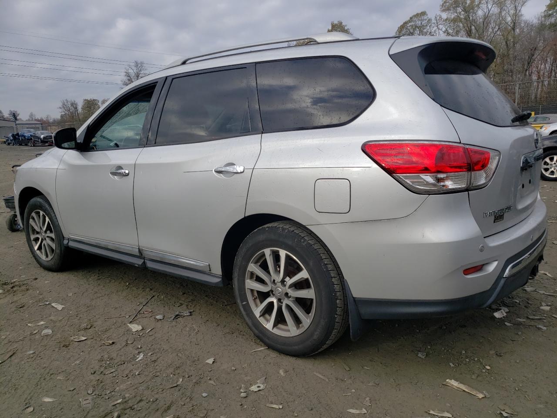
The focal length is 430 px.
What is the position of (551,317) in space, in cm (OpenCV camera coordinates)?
(200, 80, 316)

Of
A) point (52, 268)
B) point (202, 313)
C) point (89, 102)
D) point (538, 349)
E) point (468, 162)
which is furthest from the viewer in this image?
point (89, 102)

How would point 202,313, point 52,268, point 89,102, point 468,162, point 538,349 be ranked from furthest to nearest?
point 89,102, point 52,268, point 202,313, point 538,349, point 468,162

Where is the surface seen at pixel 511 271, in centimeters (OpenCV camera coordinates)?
(129, 34, 239)

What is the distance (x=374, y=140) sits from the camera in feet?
7.44

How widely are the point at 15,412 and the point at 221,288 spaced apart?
196cm

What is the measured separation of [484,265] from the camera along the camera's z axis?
2244mm

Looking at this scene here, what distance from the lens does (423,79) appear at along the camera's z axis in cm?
234

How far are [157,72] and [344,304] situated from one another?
254cm

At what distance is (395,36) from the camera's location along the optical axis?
106 inches

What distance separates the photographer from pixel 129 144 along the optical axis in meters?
3.65

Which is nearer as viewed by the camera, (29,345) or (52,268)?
(29,345)

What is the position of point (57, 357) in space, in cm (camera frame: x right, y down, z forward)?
(-147, 99, 288)

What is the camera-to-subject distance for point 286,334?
274 cm

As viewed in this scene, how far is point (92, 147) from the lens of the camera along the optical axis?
158 inches

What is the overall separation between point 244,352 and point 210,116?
1.67m

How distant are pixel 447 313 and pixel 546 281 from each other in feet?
7.27

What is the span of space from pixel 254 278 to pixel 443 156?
1.41 m

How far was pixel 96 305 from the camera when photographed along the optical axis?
372 cm

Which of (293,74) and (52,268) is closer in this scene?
(293,74)

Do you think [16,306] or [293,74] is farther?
[16,306]

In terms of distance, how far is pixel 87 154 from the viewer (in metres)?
3.95

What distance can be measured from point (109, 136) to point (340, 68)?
2.35 metres
